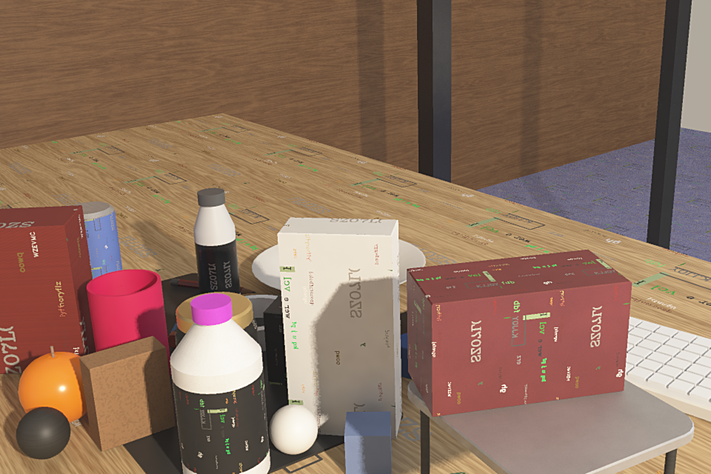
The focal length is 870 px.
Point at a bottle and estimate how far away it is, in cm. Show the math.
Position in the image: (220, 393)
Opposite edges: (173, 388), (264, 381)
Span in pixels = √((264 − 173)² + (388 − 381)²) = 91 px
True span ≈ 6.7 cm
Distance from the camera = focal length × true span / span in pixels = 870 × 6.7 / 91 = 64.1 cm
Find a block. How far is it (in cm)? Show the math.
Position in the image: (368, 443)
Opposite edges: (344, 442), (390, 442)
Span in pixels = 390 − 344 = 46 px
True span ≈ 3.6 cm
Distance from the camera = focal length × true span / span in pixels = 870 × 3.6 / 46 = 68.1 cm
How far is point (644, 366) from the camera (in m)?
0.804
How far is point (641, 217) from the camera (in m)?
3.940
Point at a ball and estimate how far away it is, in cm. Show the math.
Position in the image: (43, 432)
Opposite edges: (25, 414), (61, 450)
Span in pixels = √((61 − 25)² + (450 − 414)²) = 51 px
True span ≈ 4.1 cm
Distance from the camera = focal length × true span / span in pixels = 870 × 4.1 / 51 = 69.9 cm
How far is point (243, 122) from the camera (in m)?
1.980
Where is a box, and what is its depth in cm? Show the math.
Position in the image: (516, 331)
Opposite edges: (407, 344), (629, 320)
Span in pixels = √((629 − 407)² + (344 − 320)²) = 223 px
True span ≈ 14.5 cm
Distance from the camera = focal length × true span / span in pixels = 870 × 14.5 / 223 = 56.6 cm
